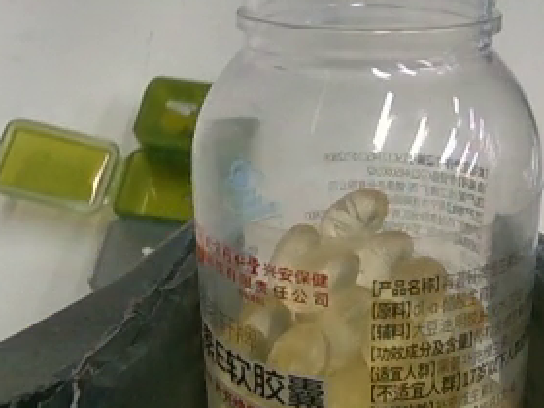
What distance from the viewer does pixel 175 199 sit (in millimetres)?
280

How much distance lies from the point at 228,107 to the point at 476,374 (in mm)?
48

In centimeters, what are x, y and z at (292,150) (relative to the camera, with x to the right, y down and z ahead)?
(0.3, -0.7, 9.3)

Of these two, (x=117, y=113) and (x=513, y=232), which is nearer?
(x=513, y=232)

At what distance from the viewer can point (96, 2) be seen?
338 millimetres

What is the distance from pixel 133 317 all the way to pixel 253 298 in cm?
1.5

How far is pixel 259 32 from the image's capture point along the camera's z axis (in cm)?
9.5

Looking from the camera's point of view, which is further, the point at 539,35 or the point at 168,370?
the point at 539,35

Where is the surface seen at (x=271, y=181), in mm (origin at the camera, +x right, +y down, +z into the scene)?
(0, -3, 94)

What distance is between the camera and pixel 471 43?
91mm

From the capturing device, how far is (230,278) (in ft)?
0.333

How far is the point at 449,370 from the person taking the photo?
97 mm

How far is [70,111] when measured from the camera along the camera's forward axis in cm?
31.7

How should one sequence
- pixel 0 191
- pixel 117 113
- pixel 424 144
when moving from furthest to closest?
1. pixel 117 113
2. pixel 0 191
3. pixel 424 144

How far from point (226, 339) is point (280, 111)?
3.2 cm

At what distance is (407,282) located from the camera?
92mm

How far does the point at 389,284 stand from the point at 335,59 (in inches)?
1.10

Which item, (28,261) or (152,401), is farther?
(28,261)

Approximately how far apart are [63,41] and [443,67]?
0.881ft

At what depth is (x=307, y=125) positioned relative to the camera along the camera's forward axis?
92 mm

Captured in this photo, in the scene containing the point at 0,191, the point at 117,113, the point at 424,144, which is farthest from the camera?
the point at 117,113

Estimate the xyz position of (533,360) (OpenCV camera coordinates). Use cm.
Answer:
(3.8, 2.3, 11.0)

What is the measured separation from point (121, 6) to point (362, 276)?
0.898 ft
